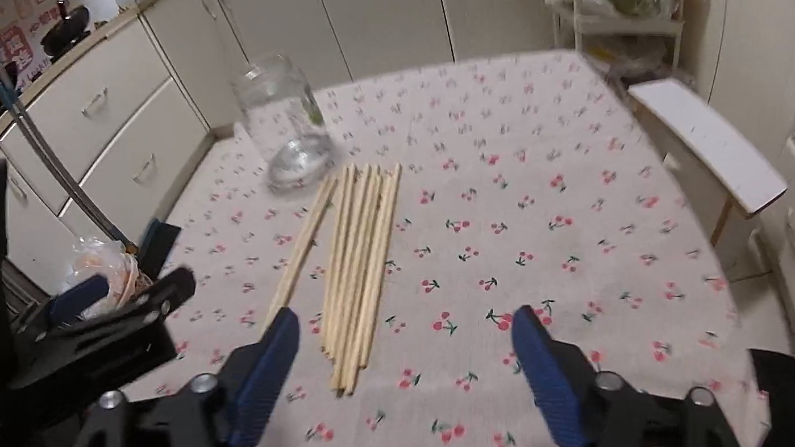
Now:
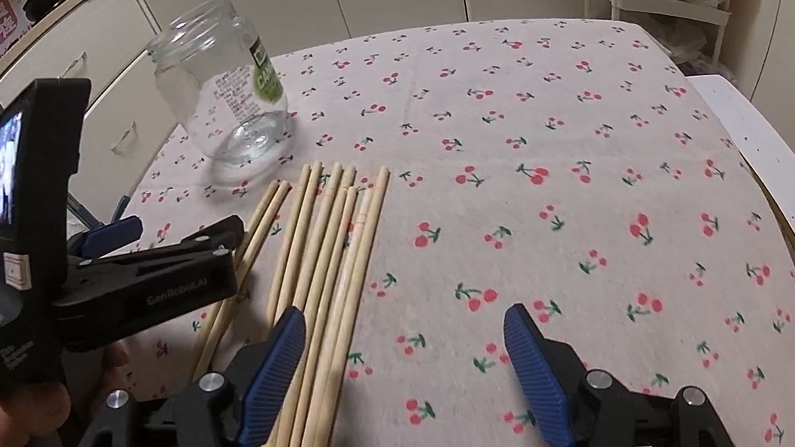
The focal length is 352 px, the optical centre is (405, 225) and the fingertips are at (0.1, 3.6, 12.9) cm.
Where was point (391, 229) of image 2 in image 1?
[406, 204]
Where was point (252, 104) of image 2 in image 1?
[300, 128]
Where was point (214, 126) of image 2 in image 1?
[273, 143]
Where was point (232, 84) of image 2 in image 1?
[287, 114]
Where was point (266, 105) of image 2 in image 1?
[310, 129]
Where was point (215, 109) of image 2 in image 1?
[274, 131]
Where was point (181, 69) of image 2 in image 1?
[256, 102]
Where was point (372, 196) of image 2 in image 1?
[392, 181]
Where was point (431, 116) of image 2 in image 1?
[426, 131]
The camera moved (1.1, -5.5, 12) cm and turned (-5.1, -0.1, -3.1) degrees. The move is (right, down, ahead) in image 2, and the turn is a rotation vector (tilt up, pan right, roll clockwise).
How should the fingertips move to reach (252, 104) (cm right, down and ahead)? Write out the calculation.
In image 1: (300, 128)
Lens distortion: too large to triangulate
Depth by eye ≈ 22.1 cm
Right of the camera ≈ -10.8 cm
Down from the camera ≈ -8.5 cm
From the fingertips = (right, down, depth) - fingertips = (-10.8, -8.5, 22.1) - (0.1, 3.6, 12.9) = (-10.9, -12.1, 9.2) cm
Between the fingers? no
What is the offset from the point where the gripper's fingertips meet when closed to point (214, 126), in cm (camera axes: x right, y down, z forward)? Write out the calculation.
In image 1: (273, 143)
Lens distortion: too large to triangulate
Depth by eye ≈ 21.5 cm
Right of the camera ≈ -13.5 cm
Down from the camera ≈ -6.9 cm
From the fingertips = (right, down, depth) - fingertips = (-13.5, -6.9, 21.5) - (0.1, 3.6, 12.9) = (-13.6, -10.5, 8.6) cm
Between the fingers? no
